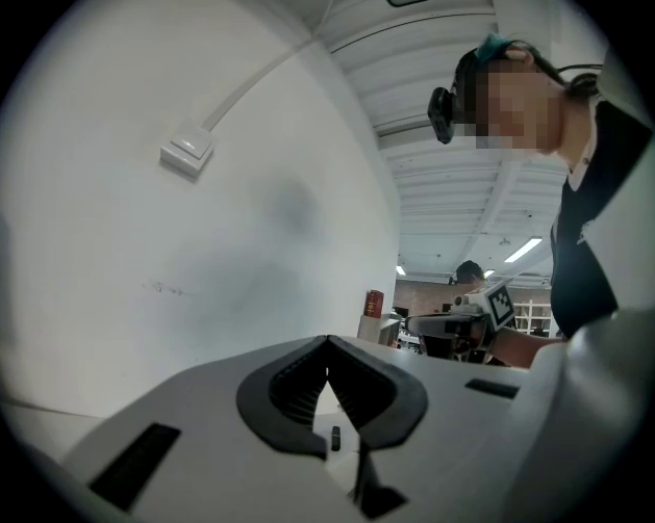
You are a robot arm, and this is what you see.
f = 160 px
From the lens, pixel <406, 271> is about 519 cm away.
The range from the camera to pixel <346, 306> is 79 cm.
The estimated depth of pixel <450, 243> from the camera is 289 cm.
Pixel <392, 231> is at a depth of 157 cm.
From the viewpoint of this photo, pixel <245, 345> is 35 cm away.
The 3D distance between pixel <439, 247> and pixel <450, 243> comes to 32 cm.
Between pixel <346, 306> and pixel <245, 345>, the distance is 53 cm.
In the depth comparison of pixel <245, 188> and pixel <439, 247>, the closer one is pixel <245, 188>.
